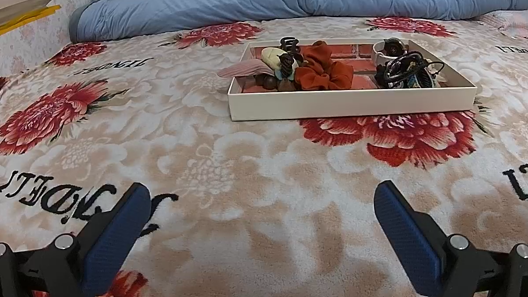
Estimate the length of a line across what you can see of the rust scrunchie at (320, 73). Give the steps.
Actual size ≈ 6.9 cm
Edges: (301, 65), (350, 65)
Apparent size = 350 − 301 = 49 px
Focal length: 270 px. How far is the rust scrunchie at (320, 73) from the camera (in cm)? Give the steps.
Depth = focal length × actual size ÷ apparent size = 270 × 6.9 ÷ 49 = 38.0 cm
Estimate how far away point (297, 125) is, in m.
0.31
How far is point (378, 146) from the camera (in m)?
0.26
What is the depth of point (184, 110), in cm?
35.4
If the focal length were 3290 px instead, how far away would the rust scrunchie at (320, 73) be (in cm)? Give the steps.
Depth = focal length × actual size ÷ apparent size = 3290 × 6.9 ÷ 49 = 463.3 cm
